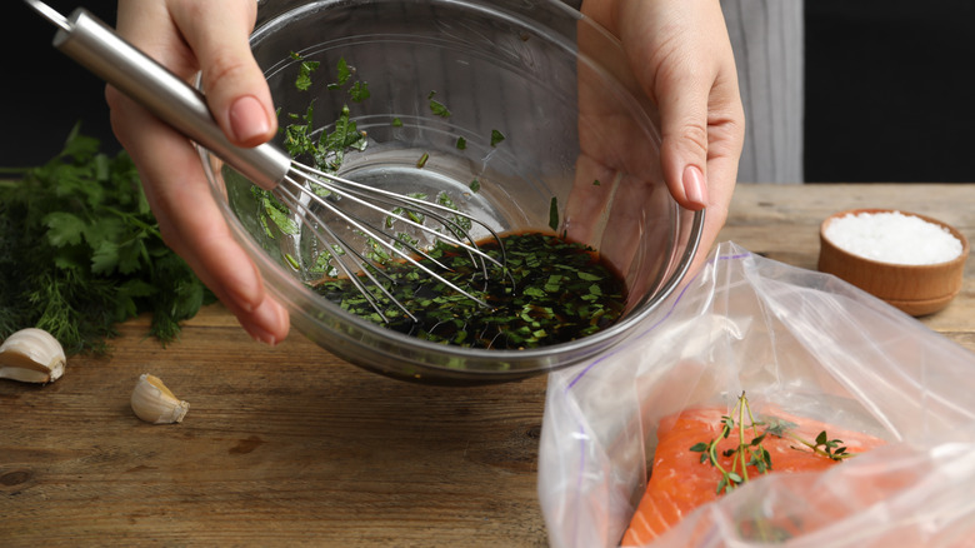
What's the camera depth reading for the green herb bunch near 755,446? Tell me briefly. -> Close to 18 inches.
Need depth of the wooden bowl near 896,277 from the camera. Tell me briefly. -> Approximately 22 inches.
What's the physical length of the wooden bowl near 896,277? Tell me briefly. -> 3 inches end to end.
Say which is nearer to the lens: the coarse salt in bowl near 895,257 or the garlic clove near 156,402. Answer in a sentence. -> The garlic clove is nearer the lens.
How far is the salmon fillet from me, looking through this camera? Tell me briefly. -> Roughly 17 inches from the viewpoint.
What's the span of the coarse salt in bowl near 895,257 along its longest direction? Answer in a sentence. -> I make the coarse salt in bowl near 895,257 about 3 inches.
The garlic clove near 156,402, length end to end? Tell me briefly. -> Roughly 1 inch.
